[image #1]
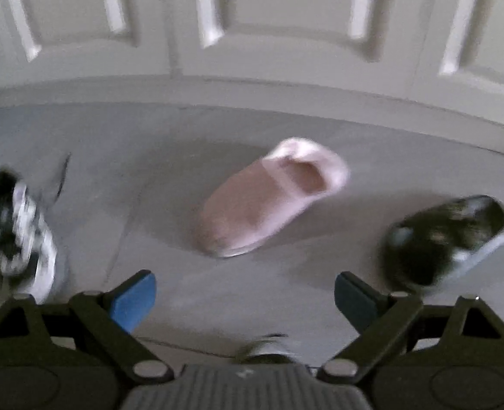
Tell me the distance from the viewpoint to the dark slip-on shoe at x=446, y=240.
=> Around 338 mm
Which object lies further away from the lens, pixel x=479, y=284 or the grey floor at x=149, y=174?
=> The grey floor at x=149, y=174
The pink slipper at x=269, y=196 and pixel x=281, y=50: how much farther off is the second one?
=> Around 63 mm
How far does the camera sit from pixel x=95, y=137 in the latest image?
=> Around 548 mm
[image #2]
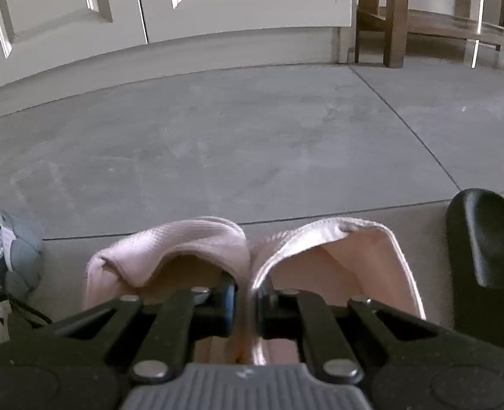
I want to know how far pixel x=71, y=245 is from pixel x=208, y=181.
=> Around 160 mm
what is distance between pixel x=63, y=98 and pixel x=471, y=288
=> Around 773 mm
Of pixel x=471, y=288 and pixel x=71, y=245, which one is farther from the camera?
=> Pixel x=71, y=245
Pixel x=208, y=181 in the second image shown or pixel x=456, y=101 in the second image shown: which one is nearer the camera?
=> Pixel x=208, y=181 in the second image shown
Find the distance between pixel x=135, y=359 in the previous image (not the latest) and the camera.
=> Around 59 mm
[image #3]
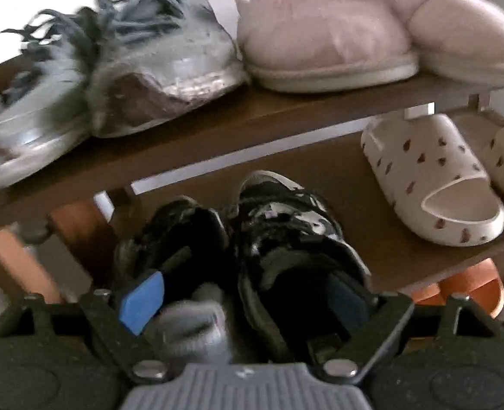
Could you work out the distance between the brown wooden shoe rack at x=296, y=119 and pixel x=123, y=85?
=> Around 86 mm
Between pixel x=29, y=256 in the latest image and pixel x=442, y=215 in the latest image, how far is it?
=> Around 364 mm
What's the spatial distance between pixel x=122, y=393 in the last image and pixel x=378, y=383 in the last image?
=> Around 46 mm
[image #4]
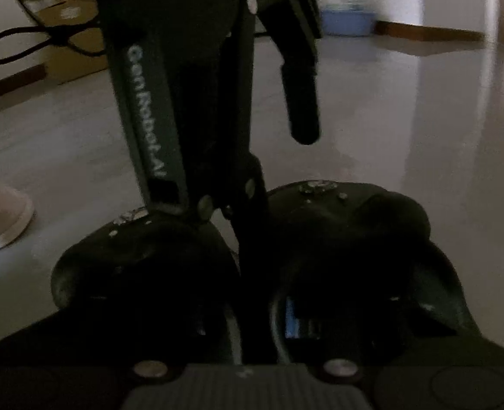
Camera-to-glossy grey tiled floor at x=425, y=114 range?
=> Around 496 mm
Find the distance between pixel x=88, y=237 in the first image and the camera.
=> Around 415 mm
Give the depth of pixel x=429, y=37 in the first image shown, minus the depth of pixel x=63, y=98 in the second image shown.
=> -217 mm
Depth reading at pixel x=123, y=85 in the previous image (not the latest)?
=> Around 126 mm
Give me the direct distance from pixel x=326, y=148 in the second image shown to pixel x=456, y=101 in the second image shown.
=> Around 313 mm
